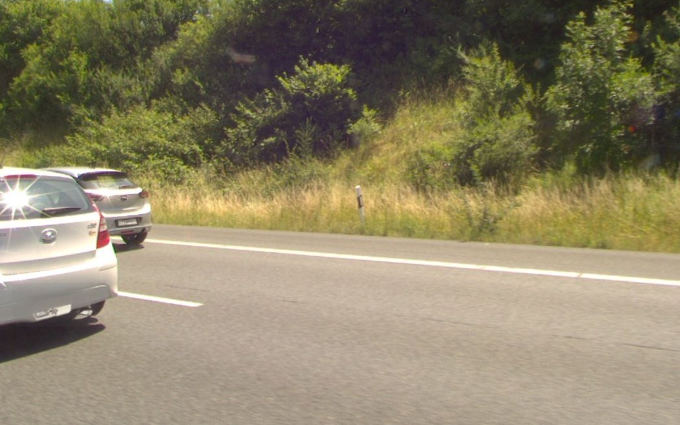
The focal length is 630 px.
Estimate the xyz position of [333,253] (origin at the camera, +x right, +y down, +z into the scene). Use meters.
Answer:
(-0.13, 0.65, 10.89)

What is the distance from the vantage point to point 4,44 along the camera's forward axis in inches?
1462

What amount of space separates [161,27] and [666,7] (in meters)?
22.8

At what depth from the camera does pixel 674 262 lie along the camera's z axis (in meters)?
10.0

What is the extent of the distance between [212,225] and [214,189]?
5.09 m

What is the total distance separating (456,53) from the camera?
77.3ft

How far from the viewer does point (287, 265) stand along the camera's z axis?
9606 mm

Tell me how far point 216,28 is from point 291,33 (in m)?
3.33

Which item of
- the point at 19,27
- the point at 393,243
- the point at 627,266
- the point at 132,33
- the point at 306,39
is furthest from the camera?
the point at 19,27

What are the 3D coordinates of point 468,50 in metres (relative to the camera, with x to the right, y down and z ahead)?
(4.74, -5.74, 23.36)

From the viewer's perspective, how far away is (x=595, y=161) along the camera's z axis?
1654 cm

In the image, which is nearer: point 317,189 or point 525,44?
point 317,189

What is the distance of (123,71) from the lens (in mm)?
30558

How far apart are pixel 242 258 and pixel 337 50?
664 inches

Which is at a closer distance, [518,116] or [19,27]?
[518,116]

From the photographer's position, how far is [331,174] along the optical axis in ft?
63.4

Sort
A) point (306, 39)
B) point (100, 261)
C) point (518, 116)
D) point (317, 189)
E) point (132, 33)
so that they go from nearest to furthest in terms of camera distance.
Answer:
point (100, 261), point (317, 189), point (518, 116), point (306, 39), point (132, 33)

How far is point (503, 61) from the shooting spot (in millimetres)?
22967

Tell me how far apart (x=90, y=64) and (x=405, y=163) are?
66.9 ft

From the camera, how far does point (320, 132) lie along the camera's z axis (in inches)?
886

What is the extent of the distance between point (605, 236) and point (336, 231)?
5418 millimetres

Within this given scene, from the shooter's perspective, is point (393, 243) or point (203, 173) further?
point (203, 173)

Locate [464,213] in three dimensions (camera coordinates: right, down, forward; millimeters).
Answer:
(2658, 10, 13882)
